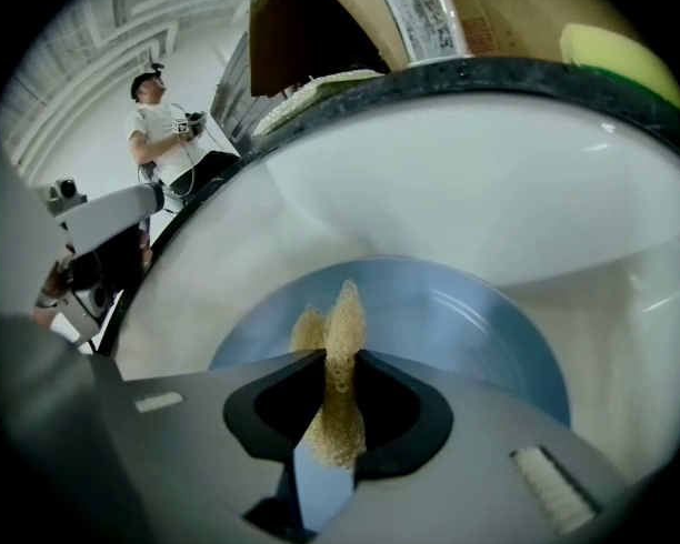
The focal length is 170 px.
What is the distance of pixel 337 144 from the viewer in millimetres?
111

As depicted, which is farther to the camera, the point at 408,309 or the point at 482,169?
the point at 408,309

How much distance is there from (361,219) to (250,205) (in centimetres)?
14.8

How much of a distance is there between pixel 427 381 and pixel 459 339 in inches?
2.77

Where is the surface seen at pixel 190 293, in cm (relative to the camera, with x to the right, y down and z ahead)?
(-18.2, 2.7, 16.5)

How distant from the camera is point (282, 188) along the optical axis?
203 millimetres

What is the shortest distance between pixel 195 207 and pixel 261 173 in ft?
0.315

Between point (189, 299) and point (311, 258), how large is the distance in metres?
0.163

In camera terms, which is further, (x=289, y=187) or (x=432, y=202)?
(x=289, y=187)

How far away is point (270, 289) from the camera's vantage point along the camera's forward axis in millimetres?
196

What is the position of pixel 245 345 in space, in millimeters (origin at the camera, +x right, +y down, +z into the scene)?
(-93, 73, 144)

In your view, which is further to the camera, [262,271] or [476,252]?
[262,271]

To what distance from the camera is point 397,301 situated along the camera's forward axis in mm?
142

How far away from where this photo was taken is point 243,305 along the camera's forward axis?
0.618 ft

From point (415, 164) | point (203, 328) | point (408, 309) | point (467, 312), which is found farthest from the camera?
point (203, 328)

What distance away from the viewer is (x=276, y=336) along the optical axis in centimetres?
15.4

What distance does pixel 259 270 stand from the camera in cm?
19.9

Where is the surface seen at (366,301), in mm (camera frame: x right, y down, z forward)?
(24, 28, 154)

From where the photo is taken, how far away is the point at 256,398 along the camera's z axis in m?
0.051

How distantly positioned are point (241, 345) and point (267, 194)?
186 mm

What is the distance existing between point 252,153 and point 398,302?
24.2cm

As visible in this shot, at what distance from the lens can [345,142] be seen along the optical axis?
0.105 metres

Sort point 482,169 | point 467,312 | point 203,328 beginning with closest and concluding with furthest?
point 482,169
point 467,312
point 203,328
